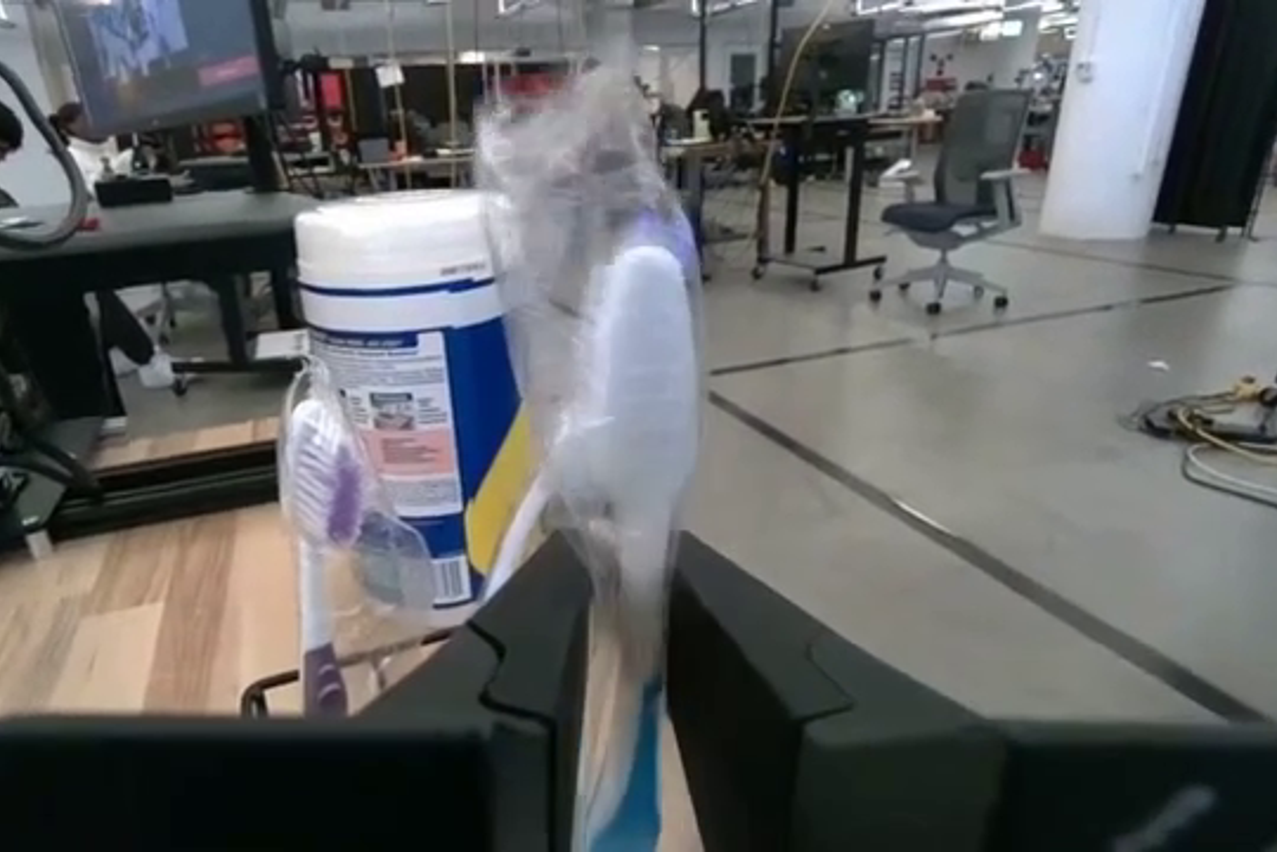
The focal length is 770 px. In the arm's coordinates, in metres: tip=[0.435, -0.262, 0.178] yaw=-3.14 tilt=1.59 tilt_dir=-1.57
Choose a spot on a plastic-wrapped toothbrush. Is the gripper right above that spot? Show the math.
Plastic-wrapped toothbrush: pixel (606, 356)
Spot straight below the gripper: (623, 558)
Gap right in the image ≈ -0.002 m
Gap up in the image ≈ -0.010 m, after correcting for the viewing angle (in raw pixels, the point is above the landing spot)
Image right, in the arm's axes = (cos(yaw), sin(yaw)) = (cos(-3.14), sin(-3.14)) = (-1.000, -0.002)
Image up, in the arm's axes = (-sin(yaw), cos(yaw)) = (0.002, -1.000)
Move = gap right × image right + gap up × image up = -0.002 × (-1.000, -0.002) + (-0.010) × (0.002, -1.000) = (0.002, 0.010) m
Goal = tip + move = (0.435, -0.262) + (0.002, 0.010) = (0.437, -0.252) m
Length of the move = √(0.002² + 0.010²) = 0.010 m
Lined up (within 0.02 m)? 0.010 < 0.02, so yes
